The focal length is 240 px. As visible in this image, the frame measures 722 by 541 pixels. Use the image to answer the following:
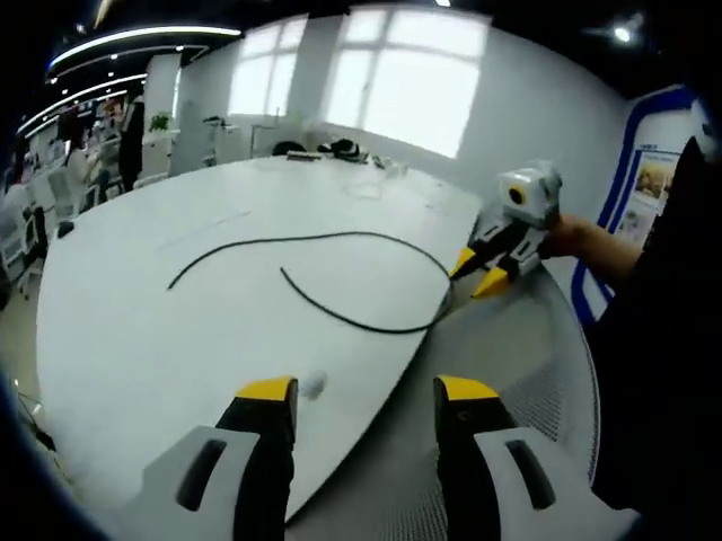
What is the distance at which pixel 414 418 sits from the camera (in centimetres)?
27.5

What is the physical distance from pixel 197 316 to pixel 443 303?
504mm

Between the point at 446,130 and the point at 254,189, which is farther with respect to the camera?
the point at 446,130

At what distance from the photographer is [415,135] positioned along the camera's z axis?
2070 millimetres

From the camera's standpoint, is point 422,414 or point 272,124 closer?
point 422,414

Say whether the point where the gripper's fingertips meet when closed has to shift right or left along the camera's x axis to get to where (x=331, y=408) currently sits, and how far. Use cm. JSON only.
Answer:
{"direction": "left", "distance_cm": 4.7}

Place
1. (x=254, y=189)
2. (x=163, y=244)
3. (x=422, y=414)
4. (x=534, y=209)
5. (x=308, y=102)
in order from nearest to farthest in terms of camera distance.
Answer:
(x=534, y=209) → (x=422, y=414) → (x=163, y=244) → (x=254, y=189) → (x=308, y=102)

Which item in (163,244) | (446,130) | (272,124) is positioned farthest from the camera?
(272,124)

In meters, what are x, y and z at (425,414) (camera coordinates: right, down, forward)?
(0.084, 0.194, 0.276)

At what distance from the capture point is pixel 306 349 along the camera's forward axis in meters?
0.337

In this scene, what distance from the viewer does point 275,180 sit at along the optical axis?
0.889 metres

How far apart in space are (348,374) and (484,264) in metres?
0.244

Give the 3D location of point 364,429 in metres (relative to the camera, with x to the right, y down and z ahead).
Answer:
(0.001, 0.202, 0.258)

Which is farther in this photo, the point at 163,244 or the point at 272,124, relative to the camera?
the point at 272,124

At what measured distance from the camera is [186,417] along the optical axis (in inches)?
7.63

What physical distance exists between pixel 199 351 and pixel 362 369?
249mm

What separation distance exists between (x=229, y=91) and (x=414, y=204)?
3847 millimetres

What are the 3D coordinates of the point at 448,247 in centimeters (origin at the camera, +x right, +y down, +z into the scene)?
(27.6, -8.2, 74.8)

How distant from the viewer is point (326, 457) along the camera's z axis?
0.217 m

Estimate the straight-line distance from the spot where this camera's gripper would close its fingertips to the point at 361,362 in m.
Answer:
0.241

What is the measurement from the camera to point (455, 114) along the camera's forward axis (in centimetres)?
180.3

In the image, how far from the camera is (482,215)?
1228 mm

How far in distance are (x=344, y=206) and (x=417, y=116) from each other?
1.854m

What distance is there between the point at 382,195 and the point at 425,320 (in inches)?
28.20

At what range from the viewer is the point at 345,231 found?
66.2 centimetres

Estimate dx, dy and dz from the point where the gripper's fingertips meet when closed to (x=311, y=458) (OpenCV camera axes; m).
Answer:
(-0.065, 0.159, 0.096)

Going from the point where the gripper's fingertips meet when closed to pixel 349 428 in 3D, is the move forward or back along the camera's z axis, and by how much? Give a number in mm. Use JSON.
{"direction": "forward", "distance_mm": 139}
